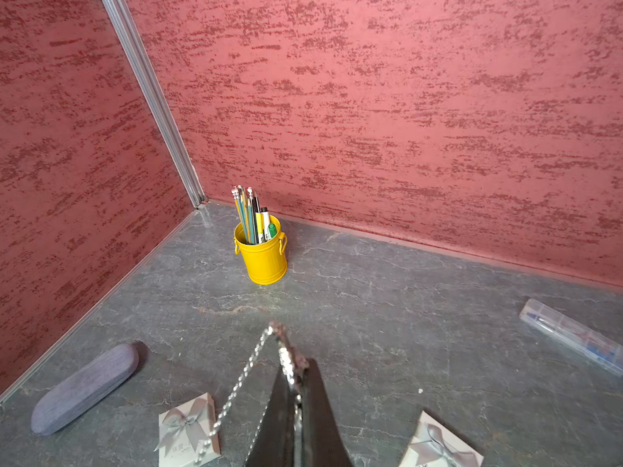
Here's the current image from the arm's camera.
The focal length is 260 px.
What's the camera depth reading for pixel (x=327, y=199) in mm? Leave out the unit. 665
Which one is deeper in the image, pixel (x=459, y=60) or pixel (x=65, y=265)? pixel (x=65, y=265)
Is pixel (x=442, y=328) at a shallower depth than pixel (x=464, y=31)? No.
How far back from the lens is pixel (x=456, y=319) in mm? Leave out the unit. 490
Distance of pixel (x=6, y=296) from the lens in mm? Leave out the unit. 468
